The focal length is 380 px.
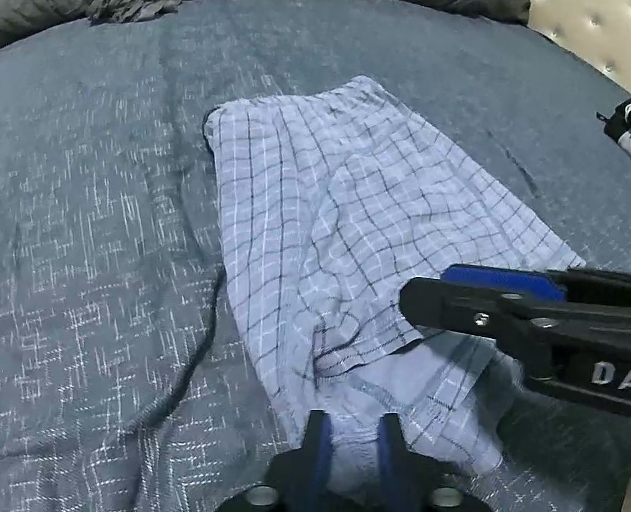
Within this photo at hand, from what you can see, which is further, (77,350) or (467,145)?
(467,145)

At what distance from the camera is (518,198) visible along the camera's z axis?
11.12 inches

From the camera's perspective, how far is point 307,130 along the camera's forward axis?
0.847ft

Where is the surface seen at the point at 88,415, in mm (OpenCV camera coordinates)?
(-103, 65, 135)

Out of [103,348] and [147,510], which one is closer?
[147,510]

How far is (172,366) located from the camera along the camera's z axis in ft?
0.514

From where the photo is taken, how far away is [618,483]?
12.2cm

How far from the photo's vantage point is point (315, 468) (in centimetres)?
8.2

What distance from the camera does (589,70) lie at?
0.681 meters

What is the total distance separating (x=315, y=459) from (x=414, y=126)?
0.272 meters

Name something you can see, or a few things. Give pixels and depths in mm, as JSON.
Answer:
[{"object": "dark blue bedspread", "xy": [40, 271], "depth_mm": 177}]

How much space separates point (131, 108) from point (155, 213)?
0.492ft

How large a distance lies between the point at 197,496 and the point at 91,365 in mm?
79

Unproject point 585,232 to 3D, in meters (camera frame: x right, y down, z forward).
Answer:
(0.230, -0.030, 0.269)

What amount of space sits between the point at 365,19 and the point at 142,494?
0.735 metres

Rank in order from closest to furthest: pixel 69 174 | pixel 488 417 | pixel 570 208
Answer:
1. pixel 488 417
2. pixel 69 174
3. pixel 570 208

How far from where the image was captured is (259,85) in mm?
338

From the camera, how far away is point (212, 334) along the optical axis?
0.172 metres
